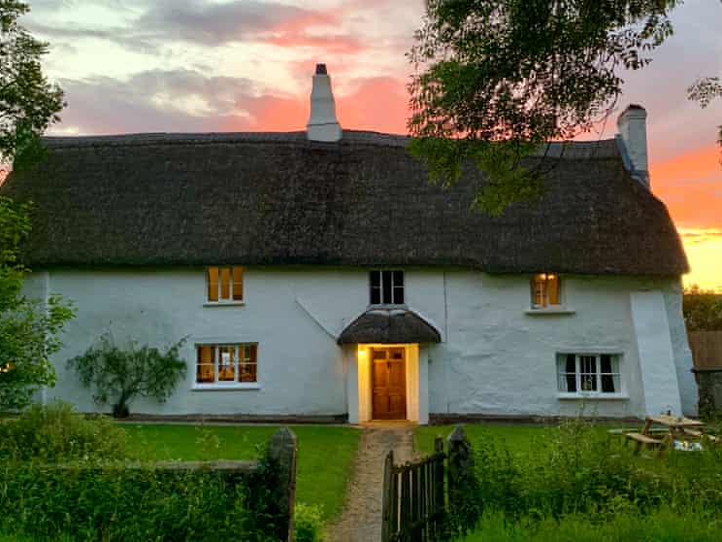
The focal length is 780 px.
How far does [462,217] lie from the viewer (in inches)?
898

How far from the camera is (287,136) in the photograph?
26.0m

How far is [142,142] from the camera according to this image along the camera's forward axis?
25.8m

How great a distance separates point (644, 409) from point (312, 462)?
11335 mm

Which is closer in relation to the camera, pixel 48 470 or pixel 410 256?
pixel 48 470

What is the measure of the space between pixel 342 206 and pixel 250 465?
51.4ft

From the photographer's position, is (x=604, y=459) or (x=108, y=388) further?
(x=108, y=388)

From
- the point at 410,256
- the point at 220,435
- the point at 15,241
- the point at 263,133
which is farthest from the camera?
the point at 263,133

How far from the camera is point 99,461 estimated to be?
810 centimetres

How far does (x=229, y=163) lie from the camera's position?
24.8 m

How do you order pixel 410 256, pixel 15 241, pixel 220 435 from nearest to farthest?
pixel 15 241 < pixel 220 435 < pixel 410 256

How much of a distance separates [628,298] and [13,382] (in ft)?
58.4

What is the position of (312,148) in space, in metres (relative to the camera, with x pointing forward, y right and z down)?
(25.28, -1.55, -3.97)

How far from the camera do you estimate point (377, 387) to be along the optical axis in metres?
22.4

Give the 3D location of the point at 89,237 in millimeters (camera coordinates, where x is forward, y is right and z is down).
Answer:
(22543, -7828, -967)

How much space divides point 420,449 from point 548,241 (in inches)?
333

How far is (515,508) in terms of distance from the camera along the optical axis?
8.04m

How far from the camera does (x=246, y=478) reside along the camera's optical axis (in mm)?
7923

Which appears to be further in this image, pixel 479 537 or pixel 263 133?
pixel 263 133

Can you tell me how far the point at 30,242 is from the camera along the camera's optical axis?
22.5 meters

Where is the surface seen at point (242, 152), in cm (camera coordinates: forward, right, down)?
(2518, -383, -380)

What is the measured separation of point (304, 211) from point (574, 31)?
1316 centimetres

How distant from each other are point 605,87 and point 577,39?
1.05 meters
